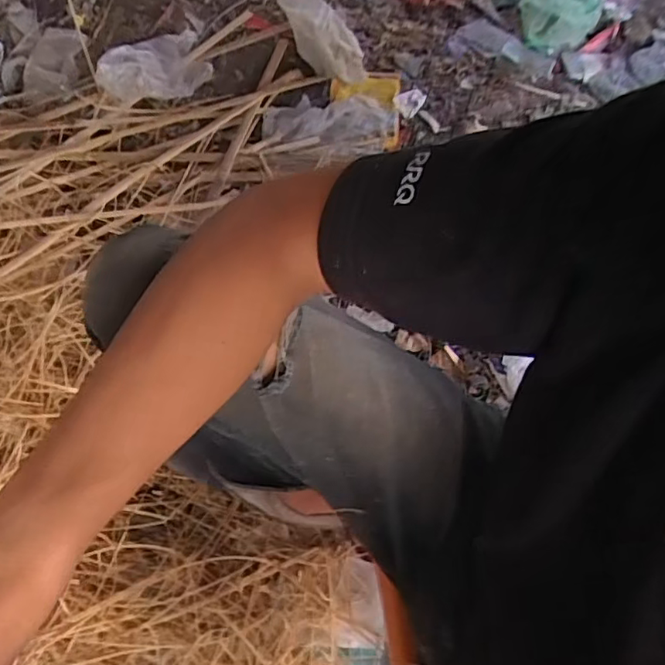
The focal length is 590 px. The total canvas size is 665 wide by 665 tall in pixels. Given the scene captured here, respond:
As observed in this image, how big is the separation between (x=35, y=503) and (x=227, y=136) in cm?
88.0

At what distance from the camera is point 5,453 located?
2.548 feet

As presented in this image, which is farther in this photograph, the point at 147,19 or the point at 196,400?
the point at 147,19

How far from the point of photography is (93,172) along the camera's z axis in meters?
1.000

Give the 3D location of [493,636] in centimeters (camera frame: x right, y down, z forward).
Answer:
(12.3, 23.2, 45.0)

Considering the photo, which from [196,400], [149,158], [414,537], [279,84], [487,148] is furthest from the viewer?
[279,84]

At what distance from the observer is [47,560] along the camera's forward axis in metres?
0.284

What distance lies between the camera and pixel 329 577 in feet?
2.583

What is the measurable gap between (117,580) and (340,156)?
30.31 inches

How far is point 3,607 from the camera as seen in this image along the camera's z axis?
0.891 feet

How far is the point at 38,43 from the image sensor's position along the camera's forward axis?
113.7 cm

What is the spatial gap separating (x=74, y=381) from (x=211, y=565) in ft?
1.084

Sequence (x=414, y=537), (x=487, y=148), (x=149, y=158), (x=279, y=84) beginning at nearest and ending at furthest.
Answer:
(x=487, y=148) < (x=414, y=537) < (x=149, y=158) < (x=279, y=84)

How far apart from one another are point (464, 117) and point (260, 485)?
78.6 cm

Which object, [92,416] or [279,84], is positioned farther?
[279,84]

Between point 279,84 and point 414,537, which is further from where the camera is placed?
point 279,84

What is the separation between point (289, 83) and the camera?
1.091 meters

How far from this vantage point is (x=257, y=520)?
827mm

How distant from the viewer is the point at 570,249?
278 millimetres

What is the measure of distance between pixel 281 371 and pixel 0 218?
752 millimetres

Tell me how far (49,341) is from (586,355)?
76.4 cm

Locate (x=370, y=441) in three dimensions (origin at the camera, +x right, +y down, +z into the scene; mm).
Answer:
(30, 87, 470)

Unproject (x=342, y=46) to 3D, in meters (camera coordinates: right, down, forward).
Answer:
(0.018, -0.500, 1.050)
